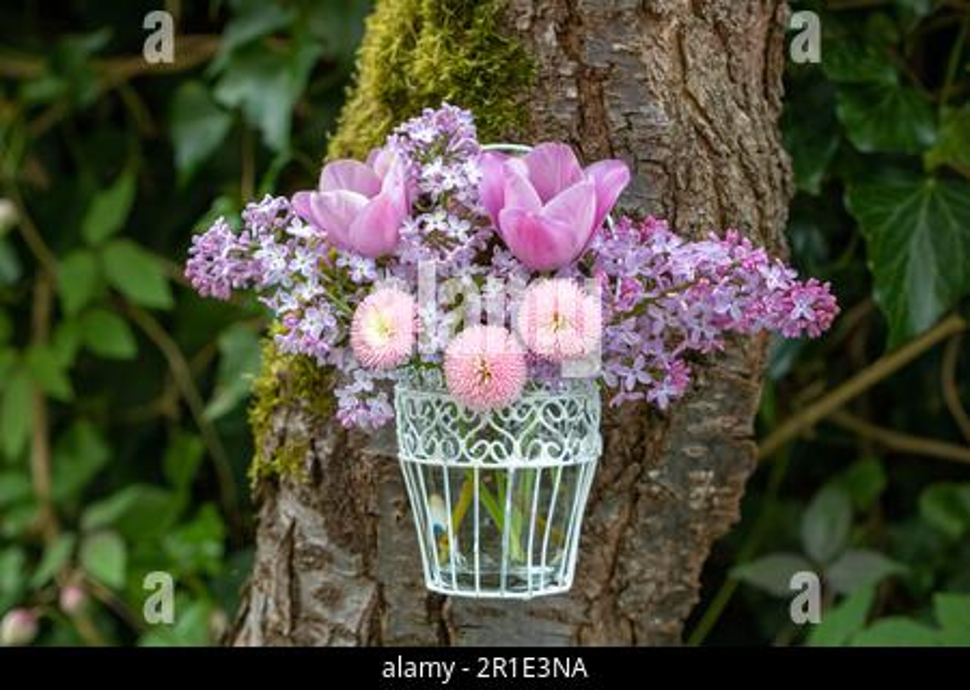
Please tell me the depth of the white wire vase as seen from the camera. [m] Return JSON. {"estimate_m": 1.106}
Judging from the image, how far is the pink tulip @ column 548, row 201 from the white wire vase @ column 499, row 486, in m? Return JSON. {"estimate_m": 0.146}
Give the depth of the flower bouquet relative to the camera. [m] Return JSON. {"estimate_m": 1.055}
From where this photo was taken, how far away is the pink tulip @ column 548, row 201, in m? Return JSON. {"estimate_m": 1.068}
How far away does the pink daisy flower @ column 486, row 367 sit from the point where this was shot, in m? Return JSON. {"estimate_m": 1.030}
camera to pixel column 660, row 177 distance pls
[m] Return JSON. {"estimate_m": 1.179}
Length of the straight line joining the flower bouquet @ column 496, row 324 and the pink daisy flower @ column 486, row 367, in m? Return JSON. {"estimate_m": 0.032}
